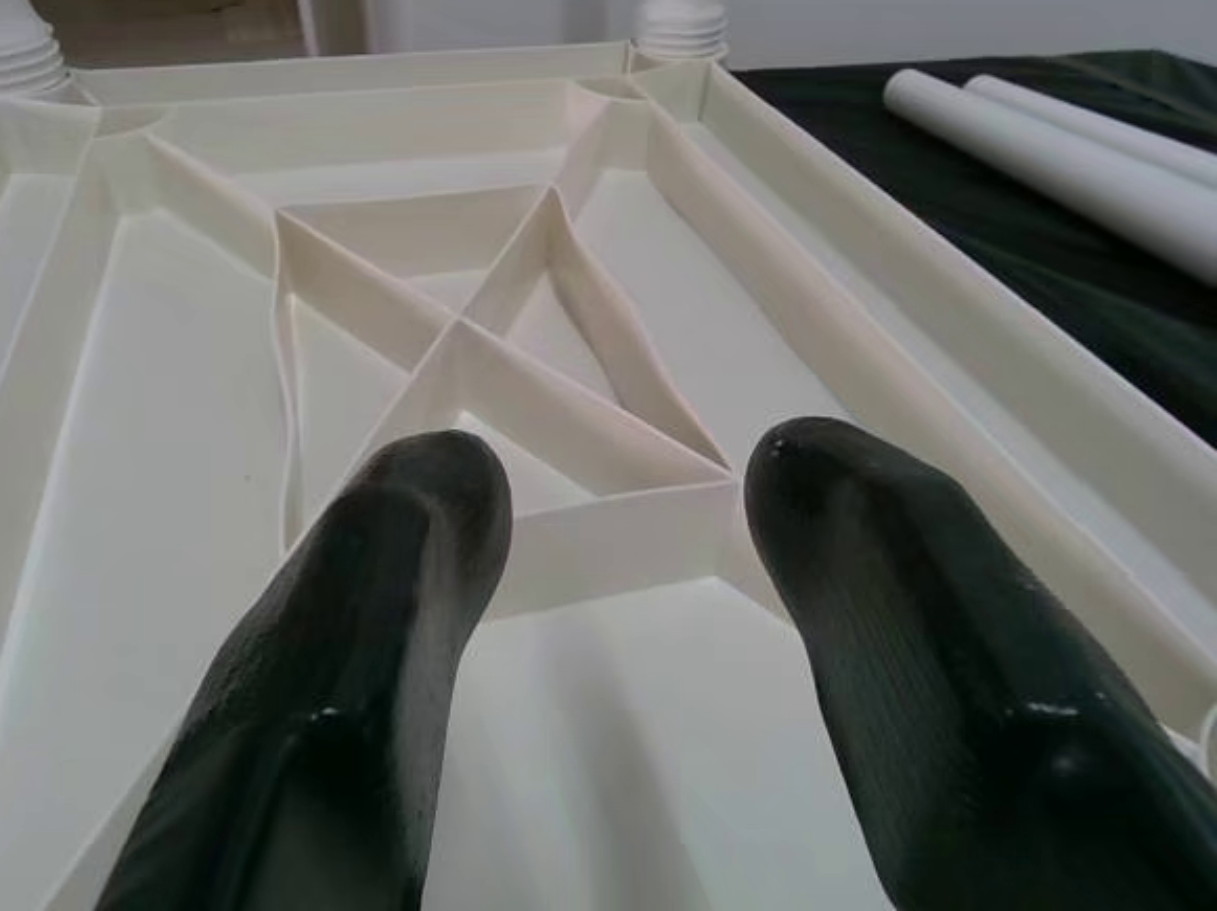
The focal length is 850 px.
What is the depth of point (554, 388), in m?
0.210
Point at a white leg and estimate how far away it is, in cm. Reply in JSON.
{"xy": [683, 21], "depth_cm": 41.8}
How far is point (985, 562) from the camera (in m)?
0.066
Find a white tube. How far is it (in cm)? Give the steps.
Position in the image: (1155, 208)
Opposite edges: (1046, 193), (1077, 136)
Apparent span = √((1077 − 1046)² + (193 − 136)²) = 65 px
Physical span ≈ 3.0 cm
Depth = focal length × physical span / apparent span = 850 × 3.0 / 65 = 39.2 cm
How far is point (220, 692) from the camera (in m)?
0.060
